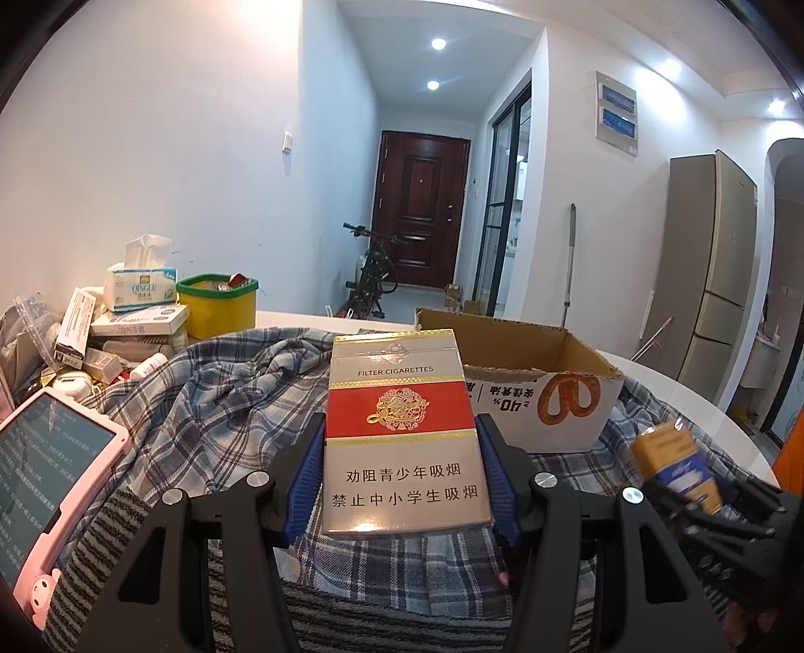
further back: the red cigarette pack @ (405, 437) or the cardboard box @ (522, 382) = the cardboard box
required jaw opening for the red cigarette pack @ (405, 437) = 0.054 m
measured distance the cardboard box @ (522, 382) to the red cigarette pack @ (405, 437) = 0.178 m
